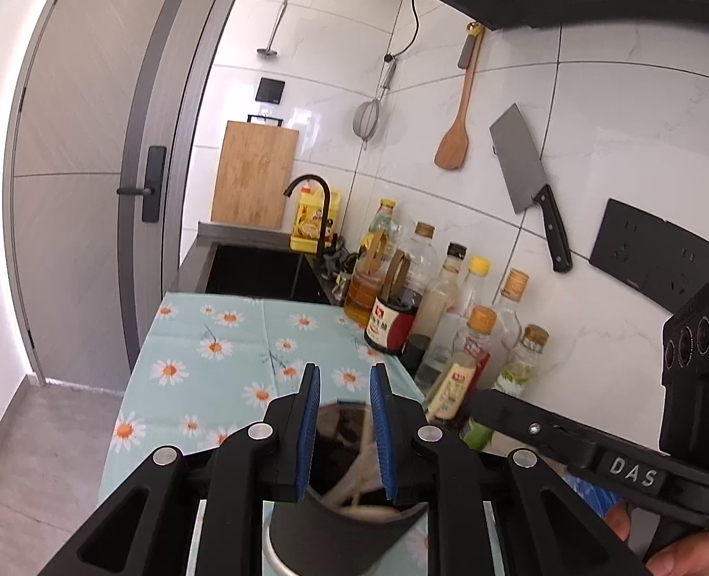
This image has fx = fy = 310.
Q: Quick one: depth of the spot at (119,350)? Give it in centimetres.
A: The camera is separated from the spot at (119,350) by 108.5 cm.
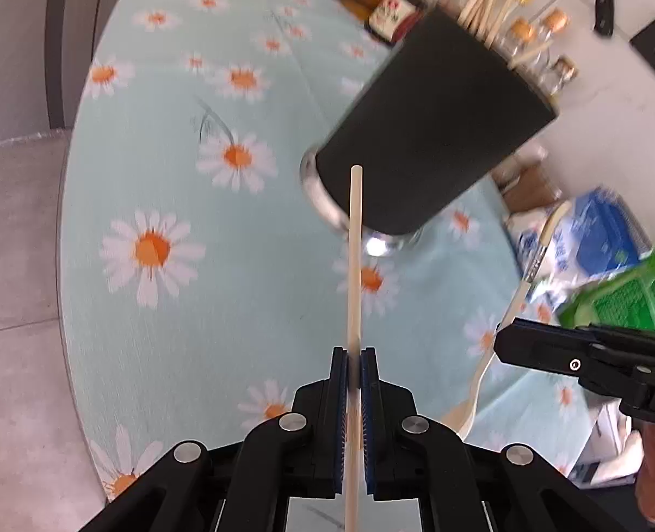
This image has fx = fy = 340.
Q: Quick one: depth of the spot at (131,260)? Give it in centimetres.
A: The camera is separated from the spot at (131,260) by 16.6 cm.
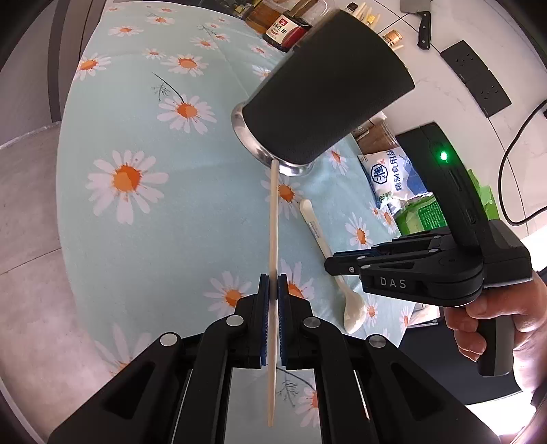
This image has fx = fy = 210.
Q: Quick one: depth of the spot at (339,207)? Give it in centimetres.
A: The camera is separated from the spot at (339,207) by 26.3 cm.
